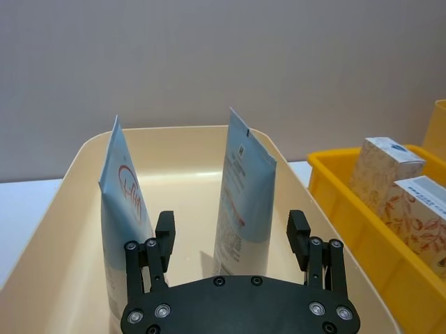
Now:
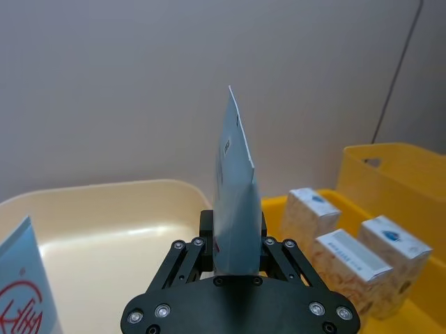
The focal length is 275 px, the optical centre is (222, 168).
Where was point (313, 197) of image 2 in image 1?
[392, 146]
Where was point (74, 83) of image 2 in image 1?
[156, 25]
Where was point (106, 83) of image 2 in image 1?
[183, 24]
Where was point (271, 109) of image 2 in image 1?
[350, 54]
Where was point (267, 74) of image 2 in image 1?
[350, 12]
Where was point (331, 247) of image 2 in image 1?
[411, 191]
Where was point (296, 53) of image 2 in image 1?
out of view
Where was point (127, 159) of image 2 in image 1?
[200, 103]
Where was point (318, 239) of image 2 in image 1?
[395, 182]
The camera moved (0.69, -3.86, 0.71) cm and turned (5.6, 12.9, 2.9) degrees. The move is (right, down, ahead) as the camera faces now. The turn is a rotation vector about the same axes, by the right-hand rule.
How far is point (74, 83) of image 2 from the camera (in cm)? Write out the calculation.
In image 1: (156, 25)
Lens distortion: small
Corrected for the turn = (156, 25) rotated by (-5.6, -12.9, -2.9) degrees = (83, 52)
Disparity in y = 52 - 83 = -31 px
Pixels from centre = 52 - 168 = -116 px
Depth = (focal length · move down - pixels from centre · move ahead) / disparity = (275 · (-3.86) - (-116) · 0.71) / (-31) = (-1061.5 - (-82.36)) / (-31) = -979.14 / (-31) = 31.6 cm
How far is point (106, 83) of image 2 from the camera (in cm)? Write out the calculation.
In image 1: (183, 24)
Lens distortion: small
Corrected for the turn = (183, 24) rotated by (-5.6, -12.9, -2.9) degrees = (113, 53)
Disparity in y = 53 - 83 = -30 px
Pixels from centre = 53 - 168 = -115 px
Depth = (focal length · move down - pixels from centre · move ahead) / disparity = (275 · (-3.86) - (-115) · 0.71) / (-30) = (-1061.5 - (-81.65)) / (-30) = -979.85 / (-30) = 32.7 cm
